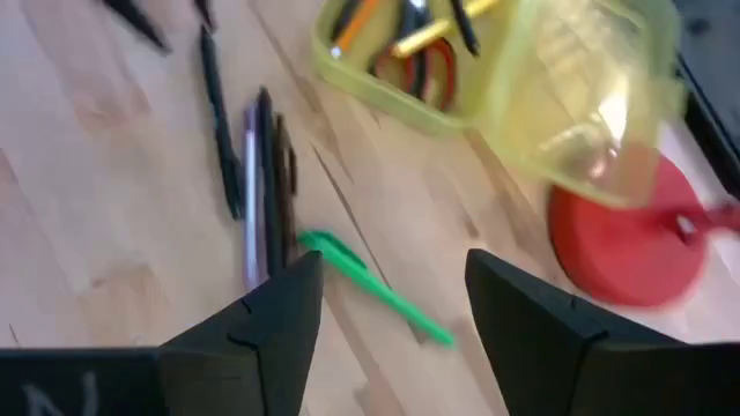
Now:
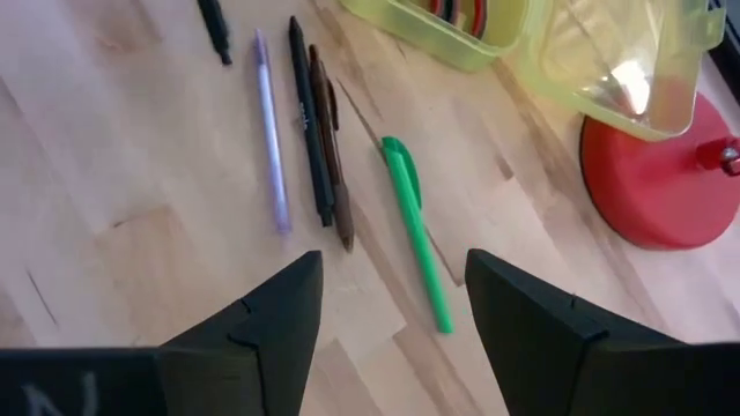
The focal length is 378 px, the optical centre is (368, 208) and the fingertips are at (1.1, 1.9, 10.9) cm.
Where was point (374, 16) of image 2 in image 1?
[347, 86]
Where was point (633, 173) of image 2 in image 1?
[596, 239]
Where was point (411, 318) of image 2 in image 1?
[372, 377]
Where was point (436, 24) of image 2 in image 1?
[402, 98]
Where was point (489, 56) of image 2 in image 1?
[452, 126]
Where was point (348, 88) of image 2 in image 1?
[321, 152]
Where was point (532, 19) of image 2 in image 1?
[496, 92]
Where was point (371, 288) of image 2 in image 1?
[334, 344]
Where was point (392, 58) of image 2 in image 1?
[365, 123]
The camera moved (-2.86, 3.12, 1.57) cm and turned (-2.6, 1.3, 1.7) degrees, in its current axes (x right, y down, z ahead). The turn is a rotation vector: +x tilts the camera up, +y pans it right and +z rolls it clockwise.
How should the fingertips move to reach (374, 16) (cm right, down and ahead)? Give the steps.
Match in image 1: (347, 86)
Lens distortion: small
With the camera's turn undone = (347, 86) rotated by (2.6, -1.3, -1.7) degrees = (334, 67)
Disparity in y = 67 - 16 = 51 px
Pixels from centre = 67 - 208 = -141 px
Depth = (focal length × move down - pixels from centre × move ahead) / disparity = (378 × 3.12 - (-141) × 1.57) / 51 = (1179.36 - (-221.37)) / 51 = 1400.73 / 51 = 27.5 cm
Right of the camera = (x - centre x) × depth / focal length = (374 - 368) × 27.5 / 378 = 0.4 cm
Down from the camera = (y - centre y) × depth / focal length = (16 - 208) × 27.5 / 378 = -14.0 cm
From the fingertips = (right, down, depth) - fingertips = (0.4, -14.0, 27.5) - (1.1, 1.9, 10.9) = (-0.7, -15.9, 16.6) cm
Between the fingers? no
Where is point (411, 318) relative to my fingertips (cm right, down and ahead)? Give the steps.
Match in image 1: (372, 377)
Lens distortion: small
With the camera's turn undone = (372, 377) rotated by (2.6, -1.3, -1.7) degrees = (368, 357)
Disparity in x = 368 - 411 = -43 px
Pixels from centre = 368 - 368 = 0 px
Depth = (focal length × move right - pixels from centre × move ahead) / disparity = (378 × (-2.86) - 0 × 1.57) / (-43) = (-1081.08 - 0) / (-43) = -1081.08 / (-43) = 25.1 cm
Right of the camera = (x - centre x) × depth / focal length = (411 - 368) × 25.1 / 378 = 2.9 cm
Down from the camera = (y - centre y) × depth / focal length = (318 - 208) × 25.1 / 378 = 7.3 cm
From the fingertips = (right, down, depth) - fingertips = (2.9, 7.3, 25.1) - (1.1, 1.9, 10.9) = (1.8, 5.4, 14.2) cm
Between the fingers? no
